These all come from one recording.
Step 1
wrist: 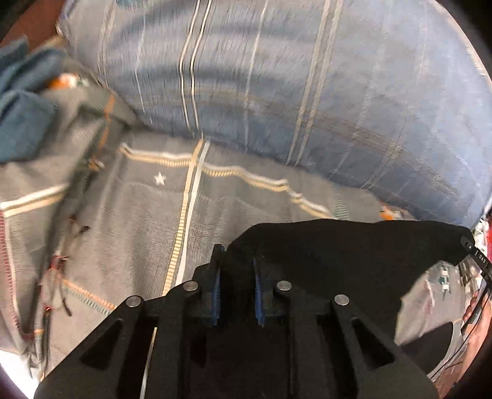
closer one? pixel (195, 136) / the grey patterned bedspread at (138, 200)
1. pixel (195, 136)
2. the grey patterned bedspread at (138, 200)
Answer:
2
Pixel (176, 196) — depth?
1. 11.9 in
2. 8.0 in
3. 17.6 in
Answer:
2
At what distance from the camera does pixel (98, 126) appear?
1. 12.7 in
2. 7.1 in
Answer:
2
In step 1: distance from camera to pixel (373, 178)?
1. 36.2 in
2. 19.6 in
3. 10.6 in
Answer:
3
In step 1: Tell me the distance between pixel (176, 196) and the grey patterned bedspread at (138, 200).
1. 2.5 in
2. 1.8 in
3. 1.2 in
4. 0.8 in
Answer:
2
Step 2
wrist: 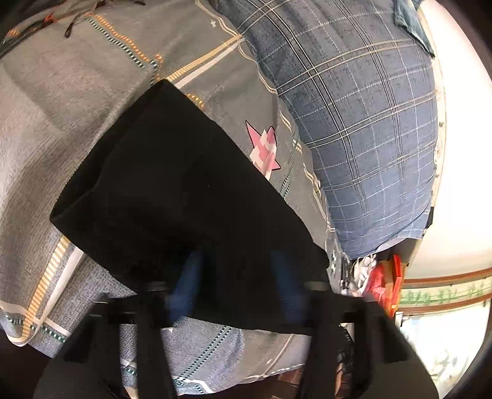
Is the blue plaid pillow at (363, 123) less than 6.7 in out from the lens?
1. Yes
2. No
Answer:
2
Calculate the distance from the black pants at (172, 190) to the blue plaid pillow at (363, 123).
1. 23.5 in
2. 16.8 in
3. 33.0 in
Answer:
2
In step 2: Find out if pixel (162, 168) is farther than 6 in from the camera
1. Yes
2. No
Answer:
2
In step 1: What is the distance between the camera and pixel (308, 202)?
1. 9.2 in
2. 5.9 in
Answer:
1
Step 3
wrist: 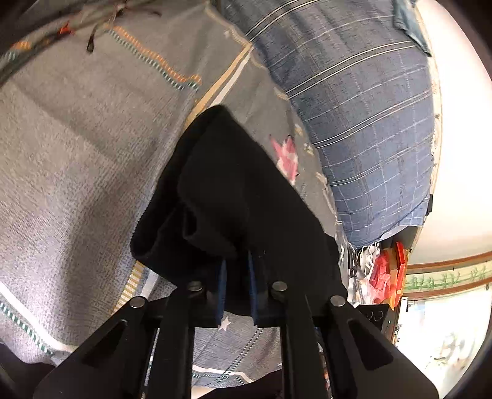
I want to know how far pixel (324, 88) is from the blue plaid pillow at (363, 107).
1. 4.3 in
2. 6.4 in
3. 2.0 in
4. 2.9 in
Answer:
1
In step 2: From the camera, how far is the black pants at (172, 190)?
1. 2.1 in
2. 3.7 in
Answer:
2
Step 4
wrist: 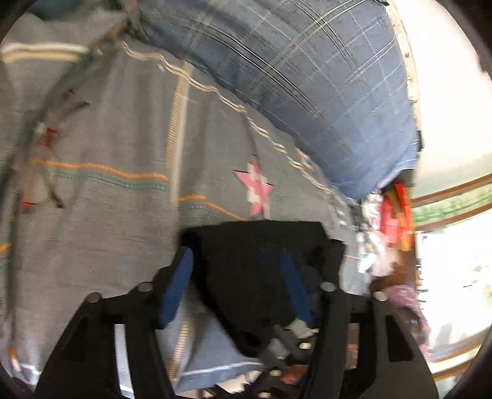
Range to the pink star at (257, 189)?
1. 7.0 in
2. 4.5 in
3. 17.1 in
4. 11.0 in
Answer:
4
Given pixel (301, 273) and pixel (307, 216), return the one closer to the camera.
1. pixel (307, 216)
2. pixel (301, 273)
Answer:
2
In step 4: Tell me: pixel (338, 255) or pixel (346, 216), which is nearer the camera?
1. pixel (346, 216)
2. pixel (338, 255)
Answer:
2
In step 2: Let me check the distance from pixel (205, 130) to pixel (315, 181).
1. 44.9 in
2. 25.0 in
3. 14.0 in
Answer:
3
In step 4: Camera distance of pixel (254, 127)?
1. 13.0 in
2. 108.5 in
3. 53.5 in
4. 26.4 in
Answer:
1
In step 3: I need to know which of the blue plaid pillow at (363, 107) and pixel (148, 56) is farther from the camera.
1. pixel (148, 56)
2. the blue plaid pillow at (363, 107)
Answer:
2
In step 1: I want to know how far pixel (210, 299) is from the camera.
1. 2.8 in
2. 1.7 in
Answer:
1
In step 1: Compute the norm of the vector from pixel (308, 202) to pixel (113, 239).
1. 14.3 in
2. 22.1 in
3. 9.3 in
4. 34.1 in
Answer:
3
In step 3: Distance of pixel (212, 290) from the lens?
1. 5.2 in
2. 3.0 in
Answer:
2
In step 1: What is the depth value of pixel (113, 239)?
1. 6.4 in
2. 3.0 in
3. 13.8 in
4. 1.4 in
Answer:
1
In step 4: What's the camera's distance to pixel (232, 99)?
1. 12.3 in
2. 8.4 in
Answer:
1
